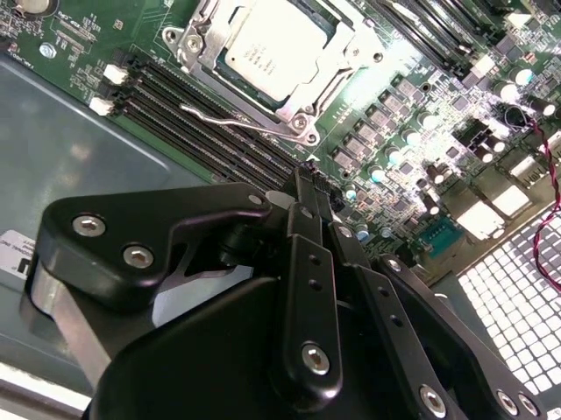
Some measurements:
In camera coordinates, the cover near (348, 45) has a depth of 7 in.
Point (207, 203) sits 4 in from the camera.
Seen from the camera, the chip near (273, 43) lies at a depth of 7 in.
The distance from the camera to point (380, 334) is 3 in.
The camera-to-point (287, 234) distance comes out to 4 in.
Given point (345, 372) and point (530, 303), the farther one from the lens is point (530, 303).
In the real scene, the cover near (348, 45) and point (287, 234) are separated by 5 in, point to point.
